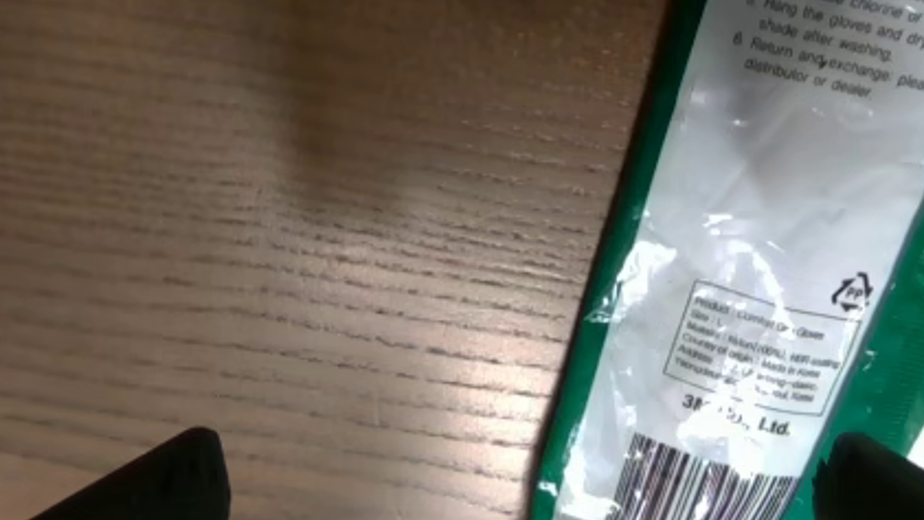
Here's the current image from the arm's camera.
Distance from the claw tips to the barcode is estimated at 2.9 inches.
